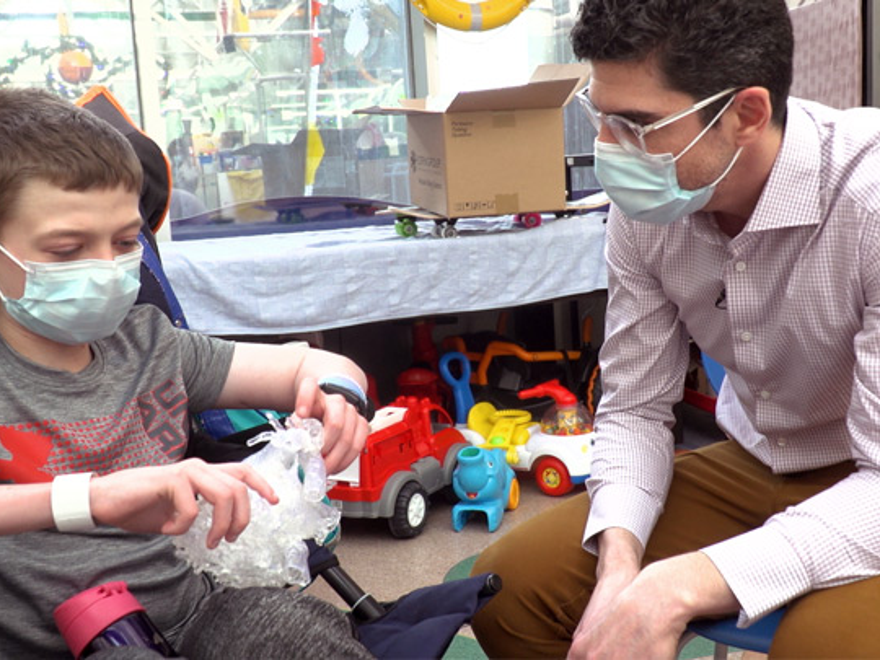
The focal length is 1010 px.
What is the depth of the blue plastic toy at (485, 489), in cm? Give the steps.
Opposite edges: (489, 448), (489, 532)
Real size: about 22.5 cm
Size in pixels = 532 - 448 = 84 px
Depth = focal length * real size / size in pixels = 1010 * 22.5 / 84 = 270.5 cm
